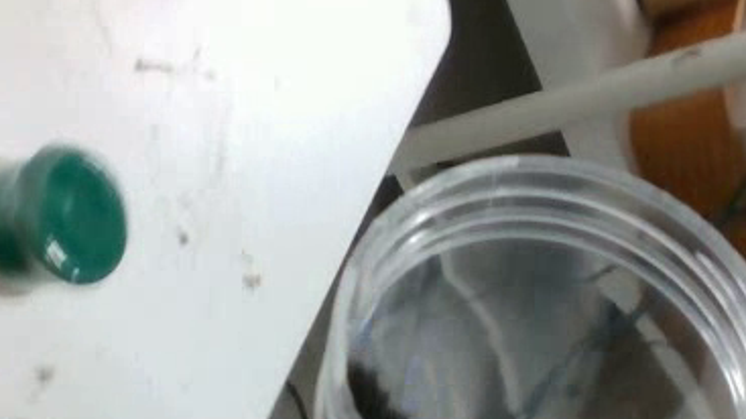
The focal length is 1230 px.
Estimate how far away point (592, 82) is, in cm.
110.2
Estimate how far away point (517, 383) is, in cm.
18.9
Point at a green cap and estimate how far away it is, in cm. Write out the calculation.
Pixel: (51, 214)
Endpoints: (46, 270), (57, 147)
Size in the image = √((57 - 46)² + (270 - 147)²) = 123 px
Physical size ≈ 3.2 cm
Distance = focal length × physical size / size in the image = 1230 × 3.2 / 123 = 32.0 cm
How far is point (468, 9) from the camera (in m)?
1.22
